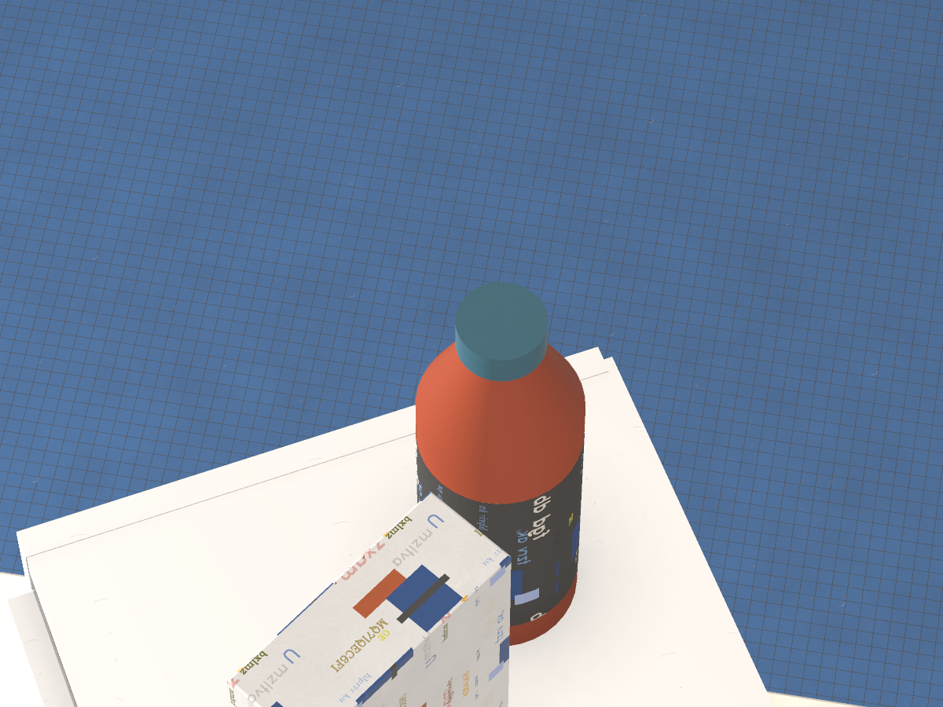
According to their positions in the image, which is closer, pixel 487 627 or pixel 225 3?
pixel 487 627

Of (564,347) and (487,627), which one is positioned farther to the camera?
(564,347)

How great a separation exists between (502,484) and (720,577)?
5.795 ft

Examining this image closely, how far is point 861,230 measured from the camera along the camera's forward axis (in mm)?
3223

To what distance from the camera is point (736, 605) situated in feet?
9.969

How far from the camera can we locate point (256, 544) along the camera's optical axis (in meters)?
1.420

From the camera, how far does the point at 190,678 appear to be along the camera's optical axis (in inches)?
54.77

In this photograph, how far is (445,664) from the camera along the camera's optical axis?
4.046 feet

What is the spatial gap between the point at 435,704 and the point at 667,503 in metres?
0.206

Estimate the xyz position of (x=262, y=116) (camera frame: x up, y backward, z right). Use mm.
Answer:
(198, -3282, -175)

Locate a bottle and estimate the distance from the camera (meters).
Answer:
[508, 446], 1.289 meters

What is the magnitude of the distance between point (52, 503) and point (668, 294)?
52.8cm

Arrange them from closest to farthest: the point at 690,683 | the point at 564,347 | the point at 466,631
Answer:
the point at 466,631 → the point at 690,683 → the point at 564,347

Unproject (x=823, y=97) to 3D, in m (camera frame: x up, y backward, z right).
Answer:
(0.215, -3.294, 0.296)

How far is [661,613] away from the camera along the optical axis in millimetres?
1405

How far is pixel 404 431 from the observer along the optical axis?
56.86 inches

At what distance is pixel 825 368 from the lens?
3.153 m

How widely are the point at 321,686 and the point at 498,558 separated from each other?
70 mm
